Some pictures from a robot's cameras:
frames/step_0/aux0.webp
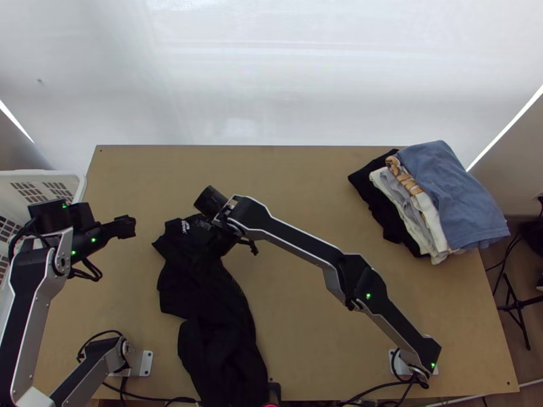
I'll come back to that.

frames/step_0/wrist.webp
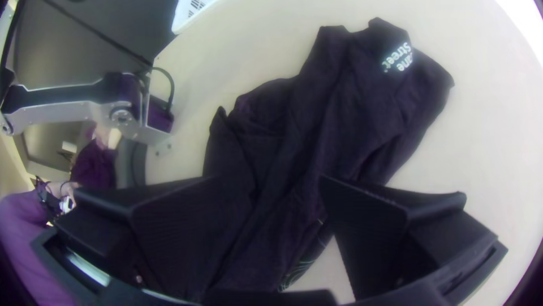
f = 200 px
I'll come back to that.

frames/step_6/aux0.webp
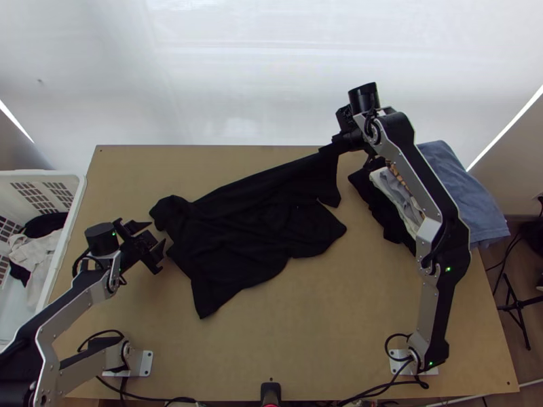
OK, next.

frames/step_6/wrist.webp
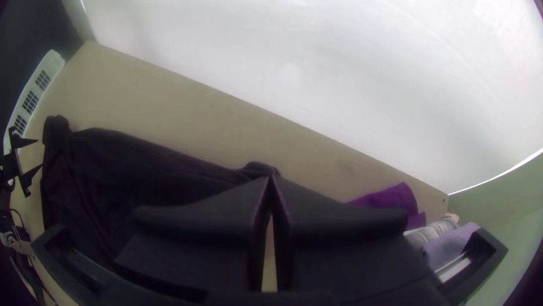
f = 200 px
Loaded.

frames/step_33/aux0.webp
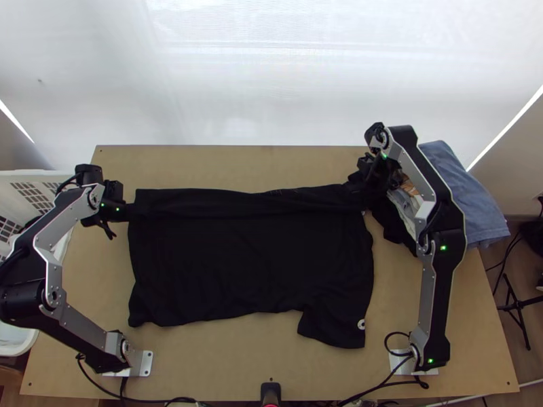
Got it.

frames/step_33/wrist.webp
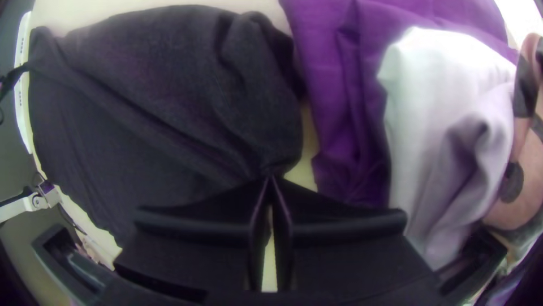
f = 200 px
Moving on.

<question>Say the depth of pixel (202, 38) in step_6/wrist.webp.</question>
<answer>around 40.3 centimeters</answer>
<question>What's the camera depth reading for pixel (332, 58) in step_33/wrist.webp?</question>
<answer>around 8.7 centimeters</answer>
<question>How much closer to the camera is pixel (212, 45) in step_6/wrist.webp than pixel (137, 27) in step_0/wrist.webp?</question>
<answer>33.8 centimeters</answer>
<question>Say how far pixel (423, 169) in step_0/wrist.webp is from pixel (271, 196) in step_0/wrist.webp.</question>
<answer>around 14.4 centimeters</answer>
